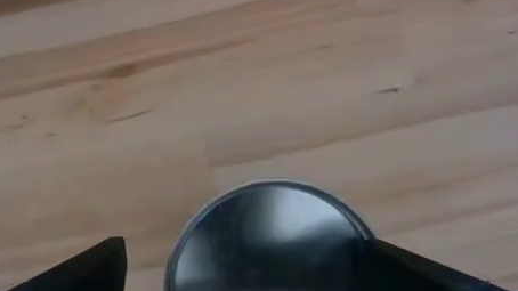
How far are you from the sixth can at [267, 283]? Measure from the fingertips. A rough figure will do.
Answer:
The sixth can at [267, 283] is located 0.01 meters from the end effector's fingertips.
